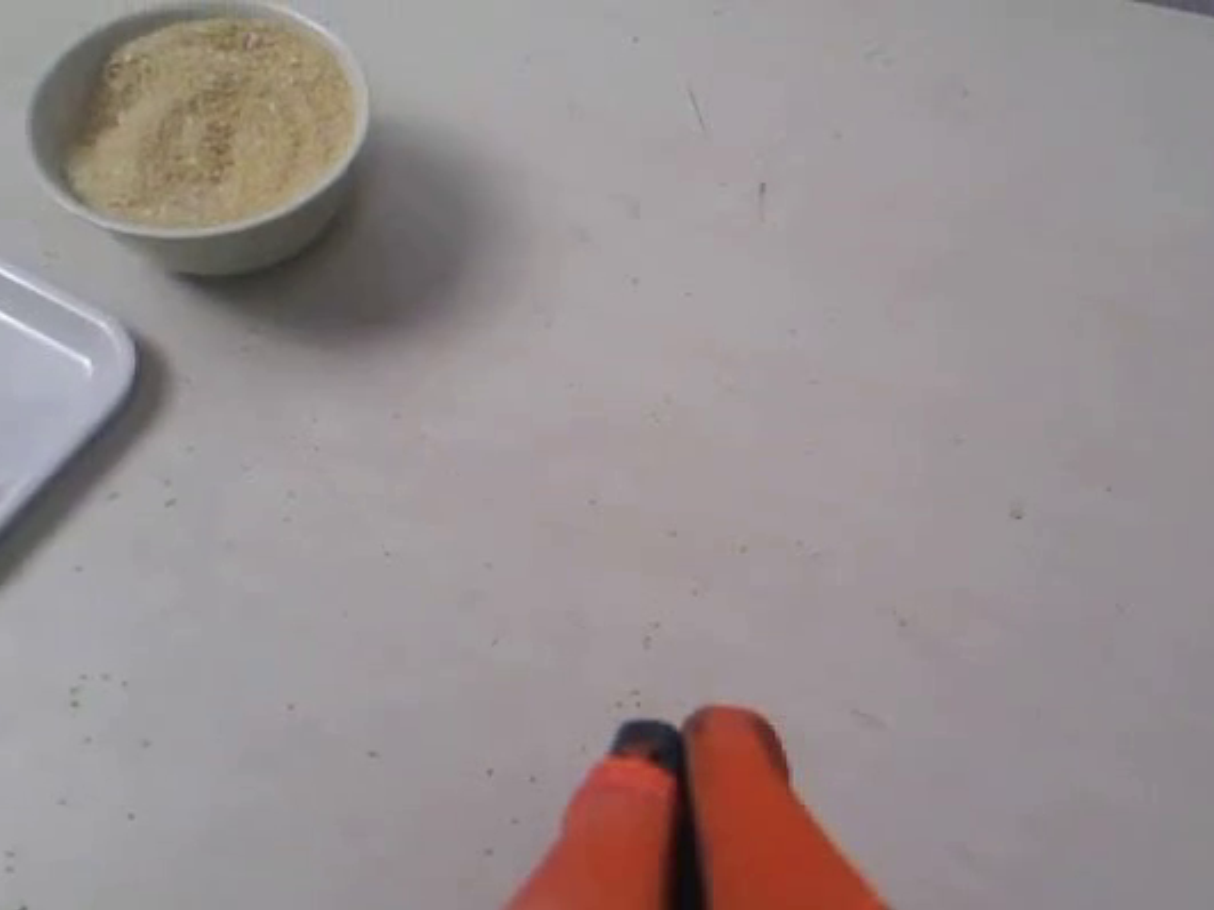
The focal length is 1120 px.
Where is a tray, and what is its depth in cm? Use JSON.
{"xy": [40, 366], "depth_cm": 42.8}
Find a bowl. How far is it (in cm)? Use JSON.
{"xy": [248, 245], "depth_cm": 41.8}
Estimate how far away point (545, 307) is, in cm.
46.1
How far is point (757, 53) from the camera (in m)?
0.542
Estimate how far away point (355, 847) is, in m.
0.355
